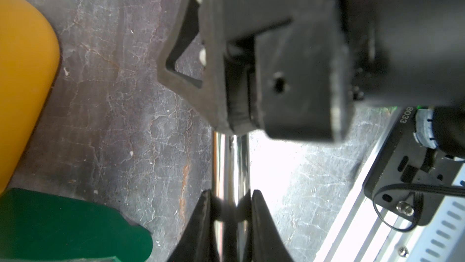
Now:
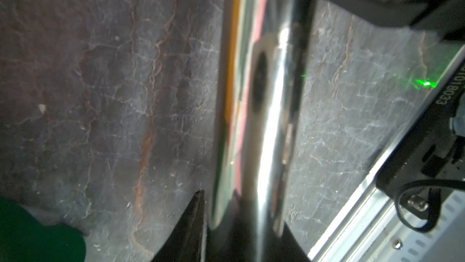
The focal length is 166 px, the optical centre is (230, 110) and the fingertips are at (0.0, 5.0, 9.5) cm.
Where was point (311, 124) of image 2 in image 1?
[294, 148]
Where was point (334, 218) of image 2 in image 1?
[331, 224]
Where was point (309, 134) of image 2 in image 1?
[294, 156]
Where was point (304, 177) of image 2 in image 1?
[297, 189]
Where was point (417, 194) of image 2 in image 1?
[404, 201]
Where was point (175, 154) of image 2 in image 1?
[203, 176]
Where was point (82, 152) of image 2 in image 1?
[150, 177]
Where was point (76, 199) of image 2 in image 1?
[146, 208]
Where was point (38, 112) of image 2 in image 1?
[129, 155]
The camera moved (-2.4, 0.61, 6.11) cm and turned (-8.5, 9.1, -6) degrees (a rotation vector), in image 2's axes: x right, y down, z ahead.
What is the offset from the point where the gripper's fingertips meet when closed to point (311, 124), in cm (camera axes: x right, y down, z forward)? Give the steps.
Same point in image 1: (294, 148)
Lens distortion: small
Without the rotation = (294, 148) rotated by (8.5, -9.1, 6) degrees = (261, 126)
Disparity in x = 261 - 311 = -50 px
Pixels from centre = 261 - 230 = 31 px
Depth = (focal length * move right - pixels from centre * move ahead) / disparity = (166 * (-2.4) - 31 * 6.11) / (-50) = (-398.4 - 189.41) / (-50) = -587.81 / (-50) = 11.8 cm
Right of the camera = (x - centre x) * depth / focal length = (311 - 230) * 11.8 / 166 = 5.8 cm
Down from the camera = (y - centre y) * depth / focal length = (124 - 110) * 11.8 / 166 = 1.0 cm
From the fingertips = (right, down, depth) - fingertips = (5.8, 1.0, 11.8) - (0.0, 5.0, 9.5) = (5.8, -4.0, 2.3) cm
Between the fingers? no
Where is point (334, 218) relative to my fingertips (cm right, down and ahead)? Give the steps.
Same point in image 1: (331, 224)
Lens distortion: small
Without the rotation = (331, 224) rotated by (8.5, -9.1, 6) degrees = (282, 192)
Disparity in x = 282 - 334 = -52 px
Pixels from centre = 282 - 230 = 52 px
Depth = (focal length * move right - pixels from centre * move ahead) / disparity = (166 * (-2.4) - 52 * 6.11) / (-52) = (-398.4 - 317.72) / (-52) = -716.12 / (-52) = 13.8 cm
Right of the camera ≈ 8.6 cm
Down from the camera ≈ 8.4 cm
From the fingertips = (right, down, depth) - fingertips = (8.6, 8.4, 13.8) - (0.0, 5.0, 9.5) = (8.6, 3.4, 4.3) cm
Between the fingers? no
